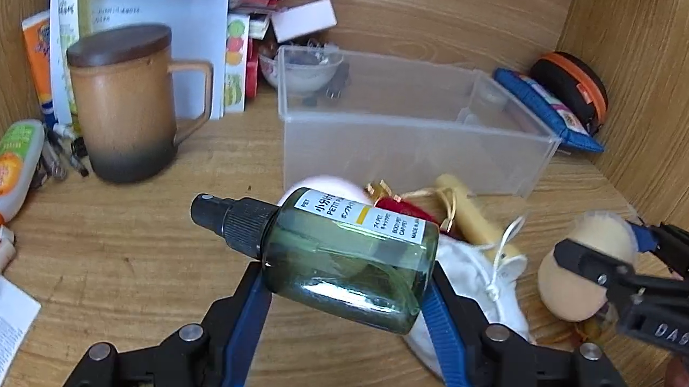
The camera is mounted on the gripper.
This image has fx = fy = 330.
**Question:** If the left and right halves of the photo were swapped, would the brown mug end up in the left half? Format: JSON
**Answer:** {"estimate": "no"}

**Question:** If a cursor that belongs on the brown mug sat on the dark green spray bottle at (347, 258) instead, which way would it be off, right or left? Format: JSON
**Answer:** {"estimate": "right"}

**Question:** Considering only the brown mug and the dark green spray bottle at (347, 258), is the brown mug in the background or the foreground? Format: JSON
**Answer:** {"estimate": "the background"}

